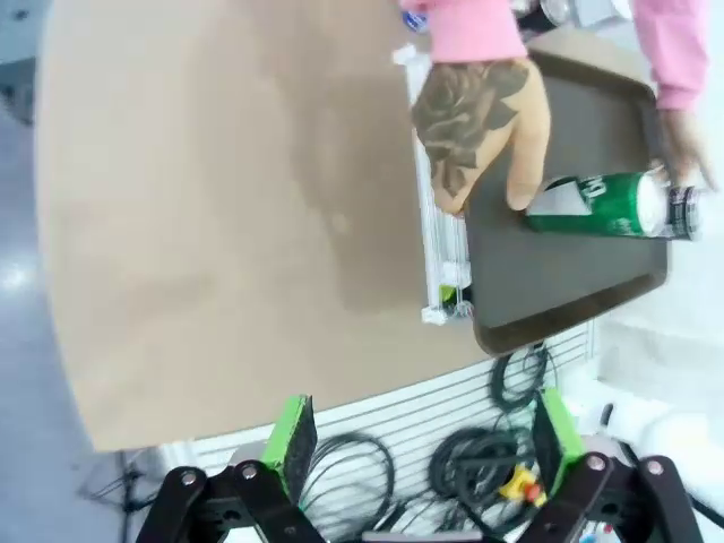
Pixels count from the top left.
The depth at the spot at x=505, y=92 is 24.4 cm.
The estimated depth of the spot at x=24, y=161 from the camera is 95.4 cm.
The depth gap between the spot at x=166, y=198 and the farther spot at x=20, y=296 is 58.0 cm.
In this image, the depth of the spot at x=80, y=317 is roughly 39.7 cm.
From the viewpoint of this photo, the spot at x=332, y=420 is 69.9 cm away.
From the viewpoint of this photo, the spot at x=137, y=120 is 39.5 cm away.
